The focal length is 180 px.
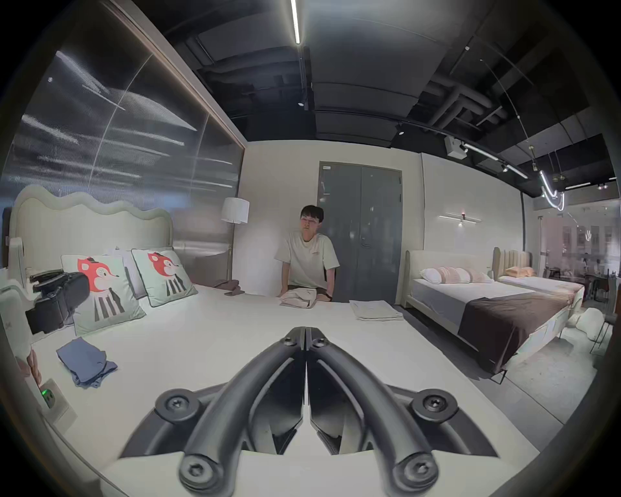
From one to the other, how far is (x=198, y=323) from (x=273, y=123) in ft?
11.300

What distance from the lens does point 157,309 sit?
0.764 m

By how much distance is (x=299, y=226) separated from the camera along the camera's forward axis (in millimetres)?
2850

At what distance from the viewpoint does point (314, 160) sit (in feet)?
9.307

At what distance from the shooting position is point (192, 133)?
5.055 ft

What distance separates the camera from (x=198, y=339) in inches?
23.51

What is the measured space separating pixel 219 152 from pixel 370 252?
2.743 metres

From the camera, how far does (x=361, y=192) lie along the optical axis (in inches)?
110.89

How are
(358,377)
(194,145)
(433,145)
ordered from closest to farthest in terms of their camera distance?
(358,377)
(194,145)
(433,145)

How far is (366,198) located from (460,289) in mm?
1940

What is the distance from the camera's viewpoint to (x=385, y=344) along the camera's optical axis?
0.695m

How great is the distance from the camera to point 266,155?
9.426ft

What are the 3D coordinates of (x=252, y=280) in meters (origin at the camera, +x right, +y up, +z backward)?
(-0.938, -0.492, -2.850)

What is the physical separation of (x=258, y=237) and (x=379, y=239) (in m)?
1.935

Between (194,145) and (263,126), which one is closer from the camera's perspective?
(194,145)

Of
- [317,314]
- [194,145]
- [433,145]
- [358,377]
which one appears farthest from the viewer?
[433,145]

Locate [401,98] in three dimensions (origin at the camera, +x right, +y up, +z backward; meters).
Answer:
(1.090, 1.815, -1.538)

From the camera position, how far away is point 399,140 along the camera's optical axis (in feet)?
9.044

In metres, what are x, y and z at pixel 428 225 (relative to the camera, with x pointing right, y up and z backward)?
(2.015, 0.410, -2.729)

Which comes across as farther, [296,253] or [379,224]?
[379,224]

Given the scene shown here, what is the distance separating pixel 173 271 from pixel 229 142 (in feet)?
7.575

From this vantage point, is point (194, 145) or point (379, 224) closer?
point (194, 145)

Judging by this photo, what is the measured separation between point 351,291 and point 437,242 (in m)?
1.750
